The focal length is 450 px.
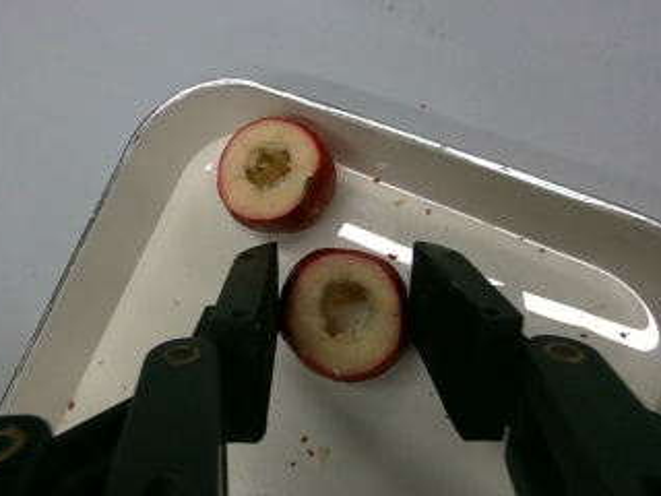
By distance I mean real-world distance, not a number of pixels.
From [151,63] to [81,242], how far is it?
0.069 metres

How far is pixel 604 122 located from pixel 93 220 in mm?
136

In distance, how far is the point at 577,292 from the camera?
10.4cm

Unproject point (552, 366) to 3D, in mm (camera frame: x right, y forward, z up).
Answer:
(31, 64, -17)

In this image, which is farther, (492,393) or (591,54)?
(591,54)

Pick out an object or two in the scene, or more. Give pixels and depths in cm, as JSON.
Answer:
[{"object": "tray", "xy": [531, 187], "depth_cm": 9.6}]

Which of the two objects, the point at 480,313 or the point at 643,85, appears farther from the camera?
the point at 643,85

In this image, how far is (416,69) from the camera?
12.6 cm

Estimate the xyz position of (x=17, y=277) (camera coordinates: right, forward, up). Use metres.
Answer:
(-0.110, 0.151, -0.011)

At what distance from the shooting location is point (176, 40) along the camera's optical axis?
150 millimetres

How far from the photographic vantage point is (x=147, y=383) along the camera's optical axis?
0.059 meters

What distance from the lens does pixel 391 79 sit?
128 millimetres

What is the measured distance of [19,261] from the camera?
0.152 meters

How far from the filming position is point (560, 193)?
3.67 inches

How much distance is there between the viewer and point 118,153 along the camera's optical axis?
0.488 ft

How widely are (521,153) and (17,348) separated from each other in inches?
6.60

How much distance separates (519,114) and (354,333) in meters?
0.071

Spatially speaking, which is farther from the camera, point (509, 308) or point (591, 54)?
point (591, 54)
